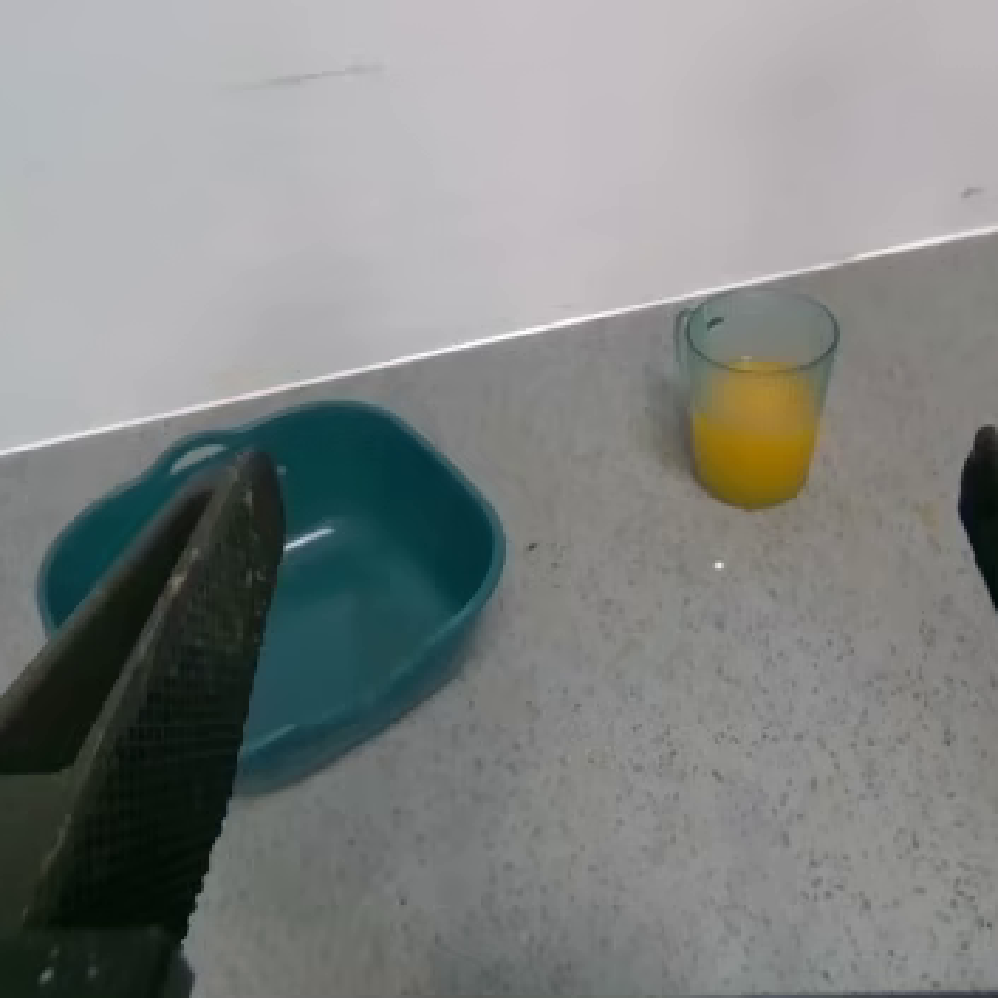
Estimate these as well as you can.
If x were measured rightward from the left edge, which of the cup and the image centre would have the higher x, the centre or the object?

the object

Sliding the cup straight sideways out of the frame, which way is the longer trip, left or right?

left

